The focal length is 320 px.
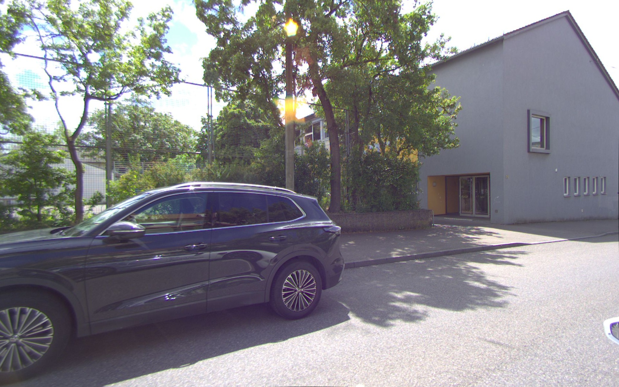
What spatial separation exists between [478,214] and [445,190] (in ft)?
10.3

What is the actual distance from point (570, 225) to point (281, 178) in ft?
50.5

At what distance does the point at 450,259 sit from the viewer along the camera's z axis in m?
7.89

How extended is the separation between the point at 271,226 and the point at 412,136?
890 cm

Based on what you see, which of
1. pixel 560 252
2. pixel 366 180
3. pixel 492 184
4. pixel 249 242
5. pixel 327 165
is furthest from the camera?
pixel 492 184

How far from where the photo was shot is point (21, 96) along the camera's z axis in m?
7.23

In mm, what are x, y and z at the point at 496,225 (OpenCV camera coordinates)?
(9087, 1392, 15587)

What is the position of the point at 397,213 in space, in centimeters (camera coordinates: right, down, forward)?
(360, 69, 1340)

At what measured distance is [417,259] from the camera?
795 cm

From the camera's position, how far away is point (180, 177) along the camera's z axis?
927 centimetres

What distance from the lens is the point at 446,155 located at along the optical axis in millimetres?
20214

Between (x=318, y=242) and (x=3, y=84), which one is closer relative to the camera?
(x=318, y=242)

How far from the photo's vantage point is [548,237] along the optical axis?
12416 mm

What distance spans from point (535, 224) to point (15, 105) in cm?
2120

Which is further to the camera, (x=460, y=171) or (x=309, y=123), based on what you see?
(x=460, y=171)

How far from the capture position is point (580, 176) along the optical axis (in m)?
22.9

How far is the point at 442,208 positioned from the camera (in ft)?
74.1

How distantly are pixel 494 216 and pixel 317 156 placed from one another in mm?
11995

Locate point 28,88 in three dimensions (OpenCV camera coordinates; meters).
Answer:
(-6.41, -2.32, 7.18)

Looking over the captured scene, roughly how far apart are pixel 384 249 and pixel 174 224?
5721mm

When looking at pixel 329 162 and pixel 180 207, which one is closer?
pixel 180 207

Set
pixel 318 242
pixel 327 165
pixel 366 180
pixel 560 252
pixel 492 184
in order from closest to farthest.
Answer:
pixel 318 242 < pixel 560 252 < pixel 327 165 < pixel 366 180 < pixel 492 184

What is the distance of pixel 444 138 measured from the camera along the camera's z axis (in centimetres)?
1621
